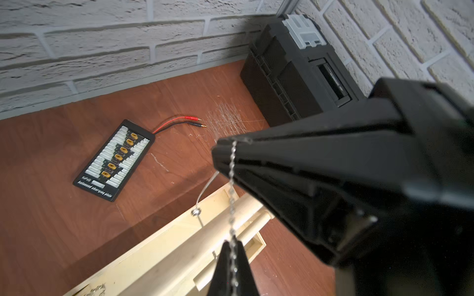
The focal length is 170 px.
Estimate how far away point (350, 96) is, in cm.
41.2
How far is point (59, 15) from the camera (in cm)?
25.2
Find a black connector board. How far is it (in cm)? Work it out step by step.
Pixel: (104, 176)
Edges: (99, 149), (132, 172)
Span in pixels = sqrt((132 - 99)^2 + (172 - 149)^2) = 40 px
Real span ≈ 7.2 cm
Depth = focal length * real span / span in pixels = 170 * 7.2 / 40 = 30.6 cm
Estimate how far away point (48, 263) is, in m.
0.253
